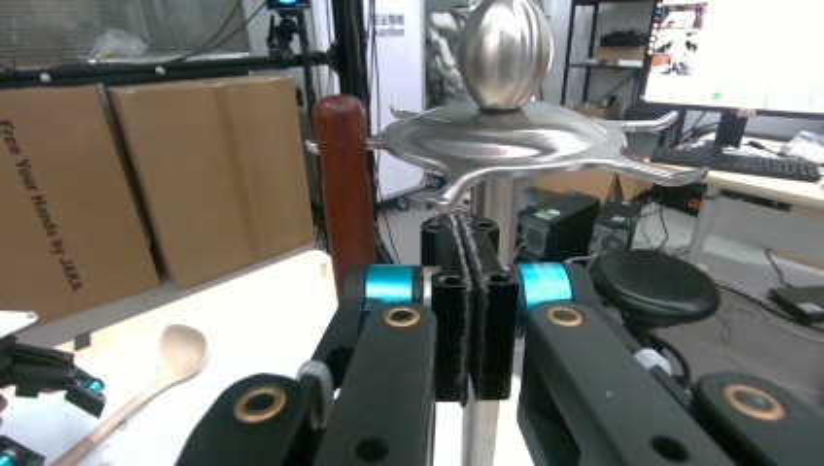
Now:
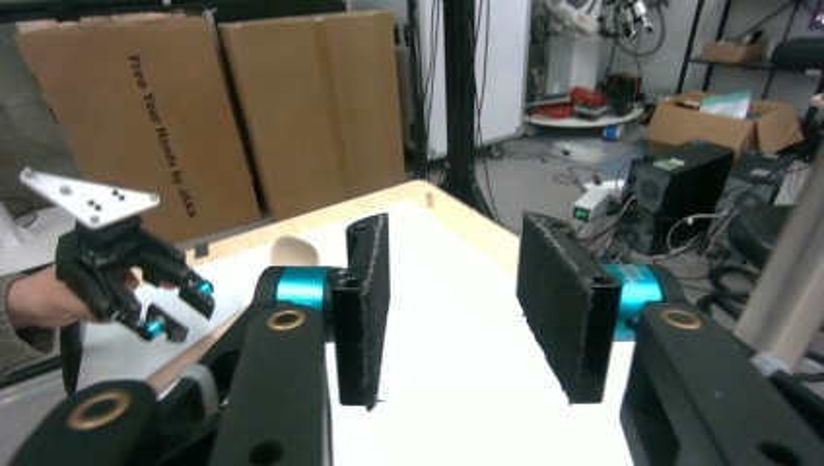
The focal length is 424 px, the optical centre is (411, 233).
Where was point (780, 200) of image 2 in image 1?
[636, 242]
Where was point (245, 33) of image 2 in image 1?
[139, 99]
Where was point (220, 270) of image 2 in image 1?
[106, 361]
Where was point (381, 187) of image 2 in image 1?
[288, 249]
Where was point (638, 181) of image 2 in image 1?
[524, 230]
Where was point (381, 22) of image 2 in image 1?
[284, 87]
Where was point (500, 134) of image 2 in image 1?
[405, 187]
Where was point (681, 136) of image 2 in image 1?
[561, 185]
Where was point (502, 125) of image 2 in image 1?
[406, 178]
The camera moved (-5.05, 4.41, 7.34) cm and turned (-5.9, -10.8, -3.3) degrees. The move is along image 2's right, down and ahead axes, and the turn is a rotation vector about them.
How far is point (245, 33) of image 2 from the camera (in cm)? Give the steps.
In image 1: (139, 99)
Lens distortion: small
With the camera's turn undone = (139, 99) rotated by (5.9, 10.8, 3.3) degrees = (241, 52)
Shift in y = 52 - 33 = 19 px
Pixels from centre = 52 - 233 = -181 px
Depth = (focal length × move down - pixels from centre × move ahead) / shift = (424 × 4.41 - (-181) × 7.34) / 19 = (1869.84 - (-1328.54)) / 19 = 3198.38 / 19 = 168.3 cm
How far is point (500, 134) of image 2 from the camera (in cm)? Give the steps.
In image 1: (405, 187)
Lens distortion: small
With the camera's turn undone = (405, 187) rotated by (5.9, 10.8, 3.3) degrees = (490, 143)
Shift in x = 490 - 500 = -10 px
Pixels from centre = 490 - 411 = 79 px
Depth = (focal length × move right - pixels from centre × move ahead) / shift = (424 × (-5.05) - 79 × 7.34) / (-10) = (-2141.2 - 579.86) / (-10) = -2721.06 / (-10) = 272.1 cm
